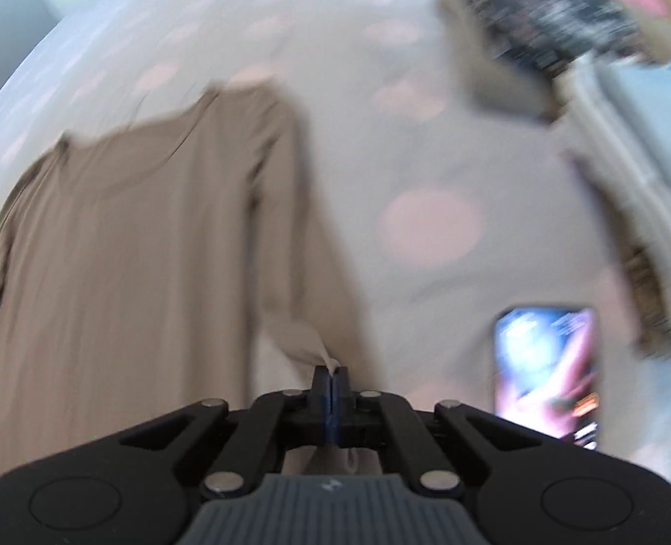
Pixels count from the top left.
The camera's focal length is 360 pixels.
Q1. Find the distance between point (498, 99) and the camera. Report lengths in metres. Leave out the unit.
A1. 0.294

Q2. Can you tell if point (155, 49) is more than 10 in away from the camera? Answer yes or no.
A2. yes

